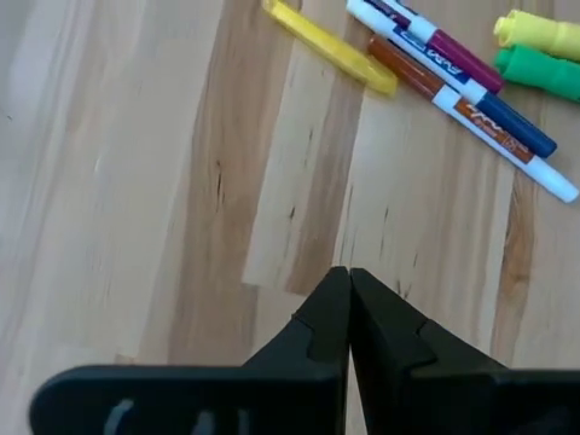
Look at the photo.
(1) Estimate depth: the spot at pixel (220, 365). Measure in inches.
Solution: 7.9
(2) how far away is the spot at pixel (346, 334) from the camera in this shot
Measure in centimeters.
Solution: 6.8
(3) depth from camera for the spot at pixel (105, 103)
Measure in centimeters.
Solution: 22.3
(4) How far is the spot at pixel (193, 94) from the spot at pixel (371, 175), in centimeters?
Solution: 10.7
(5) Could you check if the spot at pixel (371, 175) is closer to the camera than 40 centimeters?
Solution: Yes
